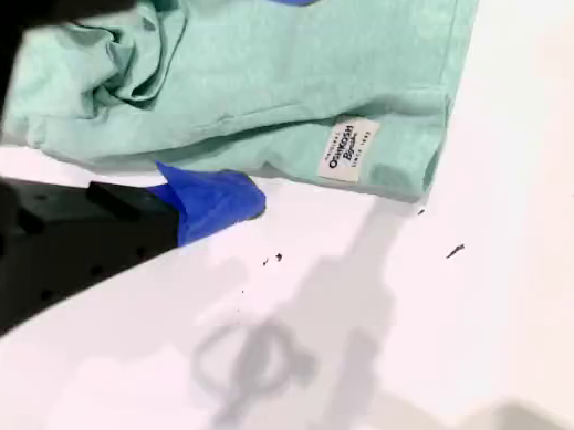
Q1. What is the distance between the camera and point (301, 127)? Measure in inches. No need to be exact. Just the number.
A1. 7

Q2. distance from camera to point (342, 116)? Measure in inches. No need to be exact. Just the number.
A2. 7

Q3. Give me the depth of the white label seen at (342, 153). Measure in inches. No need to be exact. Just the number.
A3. 6

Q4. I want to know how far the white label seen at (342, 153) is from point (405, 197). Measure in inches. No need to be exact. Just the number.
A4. 1

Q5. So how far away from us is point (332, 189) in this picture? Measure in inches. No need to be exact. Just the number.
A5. 7

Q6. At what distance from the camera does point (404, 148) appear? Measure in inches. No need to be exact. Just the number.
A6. 6

